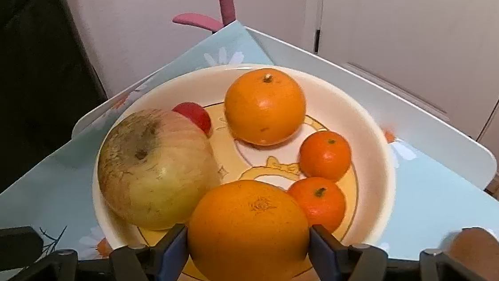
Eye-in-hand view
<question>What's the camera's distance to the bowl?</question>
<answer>roughly 214 millimeters</answer>
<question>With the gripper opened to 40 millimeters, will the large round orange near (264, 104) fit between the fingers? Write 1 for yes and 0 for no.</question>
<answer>0</answer>
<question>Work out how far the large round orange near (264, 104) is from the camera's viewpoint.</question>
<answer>roughly 225 millimeters</answer>
